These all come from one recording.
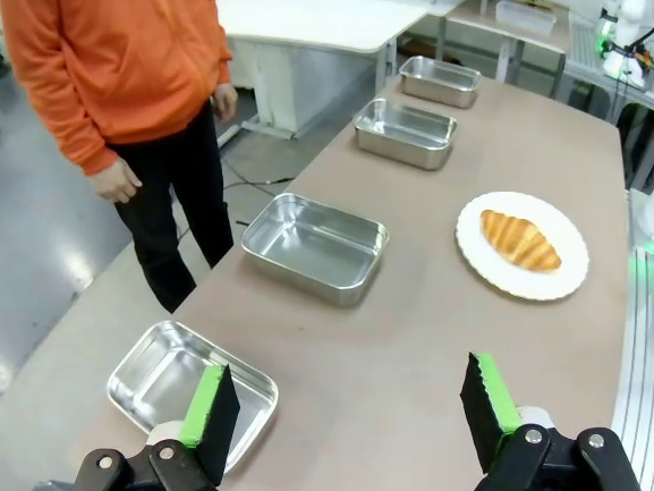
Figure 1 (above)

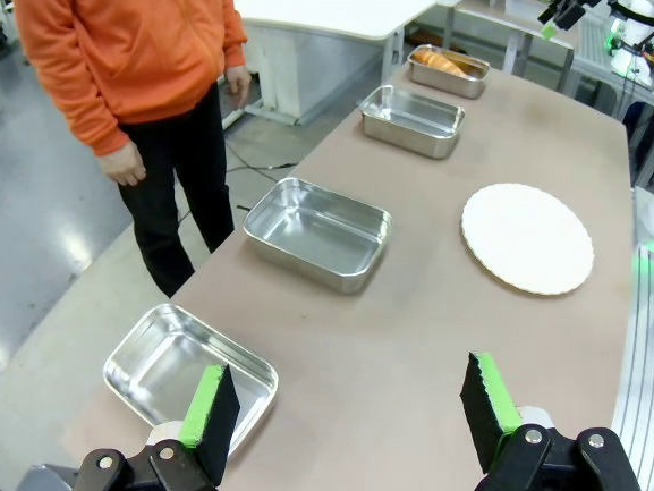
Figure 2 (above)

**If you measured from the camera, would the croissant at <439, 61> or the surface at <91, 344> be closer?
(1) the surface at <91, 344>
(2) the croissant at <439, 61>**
2

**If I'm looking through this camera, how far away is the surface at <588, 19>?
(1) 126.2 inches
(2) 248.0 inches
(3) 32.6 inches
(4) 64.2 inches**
4

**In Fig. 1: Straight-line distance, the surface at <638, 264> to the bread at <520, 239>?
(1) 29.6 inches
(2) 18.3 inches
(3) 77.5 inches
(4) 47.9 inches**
2

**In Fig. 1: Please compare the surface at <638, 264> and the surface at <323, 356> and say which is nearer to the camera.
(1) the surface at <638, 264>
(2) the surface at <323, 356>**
2

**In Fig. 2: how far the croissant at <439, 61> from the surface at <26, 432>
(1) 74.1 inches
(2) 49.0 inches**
1

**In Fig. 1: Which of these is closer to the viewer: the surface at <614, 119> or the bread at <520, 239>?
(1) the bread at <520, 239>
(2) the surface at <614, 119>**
1

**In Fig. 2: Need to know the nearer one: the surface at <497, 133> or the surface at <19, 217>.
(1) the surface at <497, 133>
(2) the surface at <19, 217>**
1

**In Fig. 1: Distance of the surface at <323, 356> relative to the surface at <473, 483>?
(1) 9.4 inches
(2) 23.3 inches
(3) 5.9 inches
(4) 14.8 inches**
1

